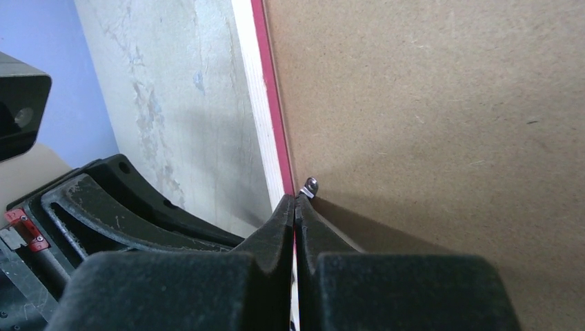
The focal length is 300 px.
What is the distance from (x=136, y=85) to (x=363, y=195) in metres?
0.309

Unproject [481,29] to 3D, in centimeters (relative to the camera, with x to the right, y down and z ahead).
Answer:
(4.7, -3.7, 7.7)

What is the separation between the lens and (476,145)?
87 mm

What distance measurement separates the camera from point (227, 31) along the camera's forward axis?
0.176 meters

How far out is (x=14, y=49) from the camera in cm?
41.3

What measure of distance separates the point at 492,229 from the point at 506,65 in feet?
0.158

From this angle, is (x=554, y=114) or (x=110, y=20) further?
(x=110, y=20)

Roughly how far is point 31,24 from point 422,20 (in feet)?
1.806

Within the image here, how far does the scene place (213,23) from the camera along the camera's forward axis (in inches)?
7.28

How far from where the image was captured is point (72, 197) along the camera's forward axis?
126 mm

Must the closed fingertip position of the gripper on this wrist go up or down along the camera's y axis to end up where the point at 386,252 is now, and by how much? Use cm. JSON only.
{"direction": "down", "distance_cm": 1.9}

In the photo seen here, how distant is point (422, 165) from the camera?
0.102 metres

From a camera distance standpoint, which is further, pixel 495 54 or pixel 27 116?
pixel 27 116

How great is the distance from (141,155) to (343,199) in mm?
358

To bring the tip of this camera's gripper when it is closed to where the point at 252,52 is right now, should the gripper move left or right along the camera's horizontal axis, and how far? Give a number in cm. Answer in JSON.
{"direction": "left", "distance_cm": 2.1}

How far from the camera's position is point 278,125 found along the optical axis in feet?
0.495

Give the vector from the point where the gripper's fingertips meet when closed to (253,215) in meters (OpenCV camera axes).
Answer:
(-0.032, 0.018, 0.075)

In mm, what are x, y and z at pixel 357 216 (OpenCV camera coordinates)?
(26, 20, 132)

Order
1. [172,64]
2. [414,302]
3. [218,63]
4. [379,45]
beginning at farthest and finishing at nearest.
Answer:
[172,64] > [218,63] > [379,45] > [414,302]

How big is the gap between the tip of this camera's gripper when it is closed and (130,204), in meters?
0.086

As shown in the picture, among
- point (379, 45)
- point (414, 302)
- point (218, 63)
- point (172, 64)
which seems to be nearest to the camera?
point (414, 302)

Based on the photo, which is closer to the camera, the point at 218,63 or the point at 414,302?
the point at 414,302

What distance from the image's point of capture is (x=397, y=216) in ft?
0.382

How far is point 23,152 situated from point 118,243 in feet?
0.219

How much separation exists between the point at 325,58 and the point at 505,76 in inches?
2.48

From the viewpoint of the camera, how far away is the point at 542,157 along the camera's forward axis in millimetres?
76

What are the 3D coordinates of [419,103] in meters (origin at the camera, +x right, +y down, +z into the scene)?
(0.039, -0.022, 0.096)
